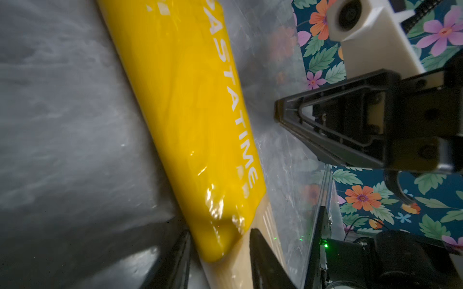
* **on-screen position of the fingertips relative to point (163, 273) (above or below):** above
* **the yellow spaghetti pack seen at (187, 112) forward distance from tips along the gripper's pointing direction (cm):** 2.3
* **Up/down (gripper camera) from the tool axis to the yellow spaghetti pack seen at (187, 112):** up
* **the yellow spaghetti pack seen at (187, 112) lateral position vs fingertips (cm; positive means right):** -1.7
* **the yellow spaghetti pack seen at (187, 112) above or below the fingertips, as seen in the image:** above
